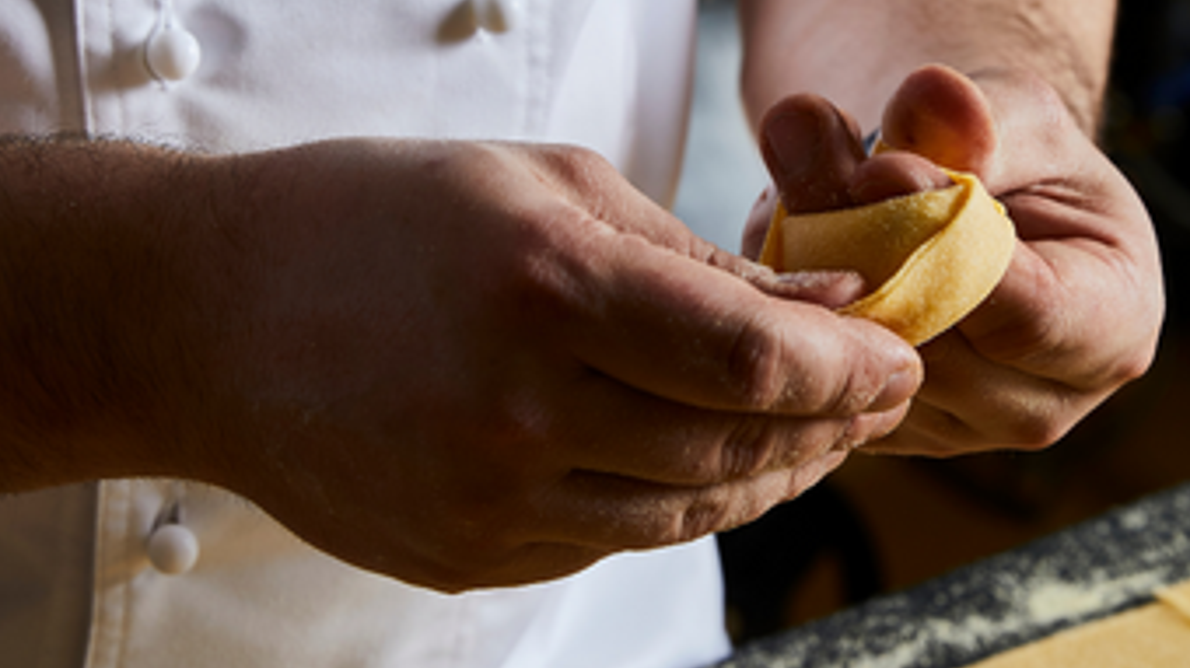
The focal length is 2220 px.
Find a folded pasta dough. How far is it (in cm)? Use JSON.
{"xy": [904, 253], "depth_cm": 47.5}
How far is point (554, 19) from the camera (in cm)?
57.7
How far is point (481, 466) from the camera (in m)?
0.399
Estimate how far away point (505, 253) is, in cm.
39.3
